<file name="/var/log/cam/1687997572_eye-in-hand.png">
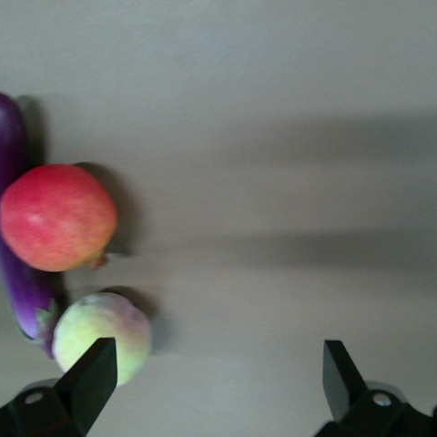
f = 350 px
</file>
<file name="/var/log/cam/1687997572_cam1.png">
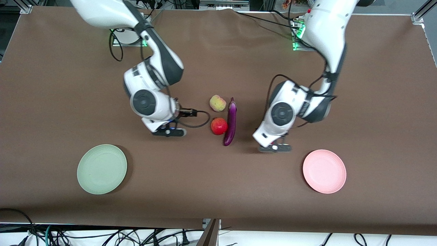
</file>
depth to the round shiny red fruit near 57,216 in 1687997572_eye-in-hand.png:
236 mm.
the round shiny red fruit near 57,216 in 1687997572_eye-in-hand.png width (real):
75 mm.
